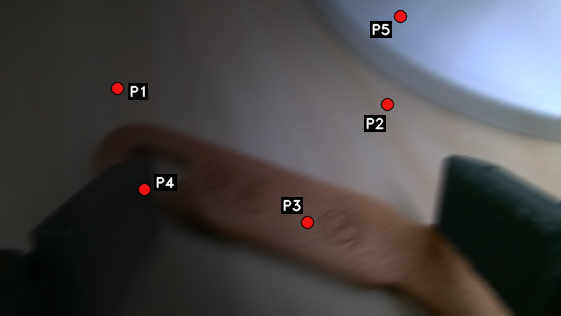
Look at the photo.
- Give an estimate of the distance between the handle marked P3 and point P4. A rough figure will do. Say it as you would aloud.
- Five centimetres
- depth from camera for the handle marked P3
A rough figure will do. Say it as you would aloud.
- Ten centimetres
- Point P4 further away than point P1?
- No
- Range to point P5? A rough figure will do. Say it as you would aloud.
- Fourteen centimetres
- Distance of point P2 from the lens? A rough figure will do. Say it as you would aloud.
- Thirteen centimetres
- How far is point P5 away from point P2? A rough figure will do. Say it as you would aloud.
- Four centimetres
